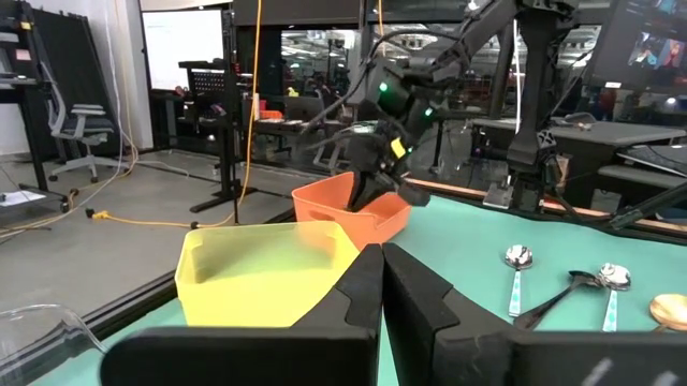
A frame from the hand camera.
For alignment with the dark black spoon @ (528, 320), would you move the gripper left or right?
Going by the photo, right.
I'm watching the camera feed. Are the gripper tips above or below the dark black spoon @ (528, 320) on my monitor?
The gripper tips appear above the dark black spoon @ (528, 320) in the image.
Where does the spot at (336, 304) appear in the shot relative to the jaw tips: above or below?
The spot at (336, 304) appears below the jaw tips in the shot.
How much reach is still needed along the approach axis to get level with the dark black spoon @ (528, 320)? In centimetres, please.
Approx. 21.9 centimetres.
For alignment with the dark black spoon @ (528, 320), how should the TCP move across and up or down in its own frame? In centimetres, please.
Shift 19.2 centimetres to the right and 20.5 centimetres down.
